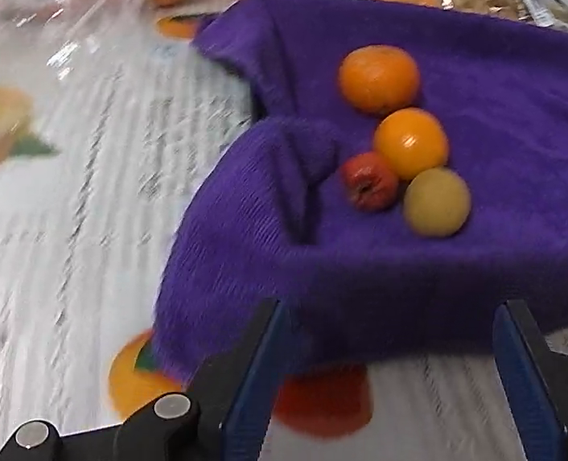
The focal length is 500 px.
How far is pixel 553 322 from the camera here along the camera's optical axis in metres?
0.165

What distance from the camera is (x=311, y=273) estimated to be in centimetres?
14.1

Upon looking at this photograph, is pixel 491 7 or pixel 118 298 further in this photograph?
pixel 491 7

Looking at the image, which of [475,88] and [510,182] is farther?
[475,88]

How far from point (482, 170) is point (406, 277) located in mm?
112

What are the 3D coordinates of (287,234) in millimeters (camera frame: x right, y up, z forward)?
(1, -1, 154)

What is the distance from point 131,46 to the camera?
284mm

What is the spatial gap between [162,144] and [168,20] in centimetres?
13.1

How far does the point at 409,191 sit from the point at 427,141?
2.9 centimetres

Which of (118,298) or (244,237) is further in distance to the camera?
(118,298)

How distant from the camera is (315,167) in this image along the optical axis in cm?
20.6

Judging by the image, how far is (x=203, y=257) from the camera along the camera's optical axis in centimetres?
15.1

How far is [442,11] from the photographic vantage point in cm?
29.0

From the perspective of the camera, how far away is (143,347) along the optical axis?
0.155m

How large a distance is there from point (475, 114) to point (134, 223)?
0.639 feet

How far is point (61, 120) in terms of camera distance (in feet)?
0.758

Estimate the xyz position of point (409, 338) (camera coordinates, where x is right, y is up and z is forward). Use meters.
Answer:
(0.040, -0.036, 0.157)
